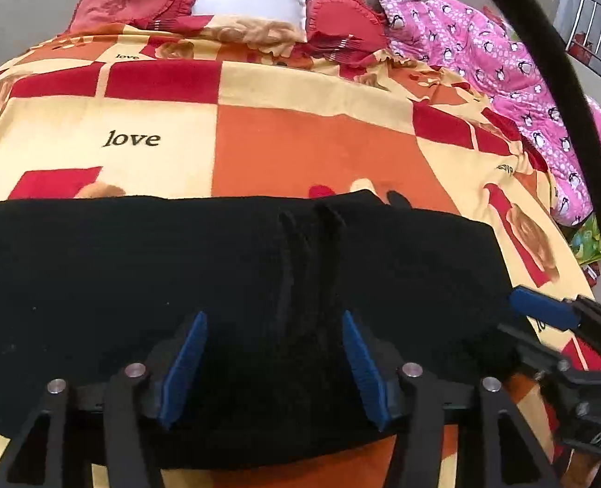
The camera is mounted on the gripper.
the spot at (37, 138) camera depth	0.173m
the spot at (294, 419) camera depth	0.102m
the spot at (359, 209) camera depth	0.161m
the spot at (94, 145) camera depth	0.194m
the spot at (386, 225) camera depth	0.162m
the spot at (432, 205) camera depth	0.267m
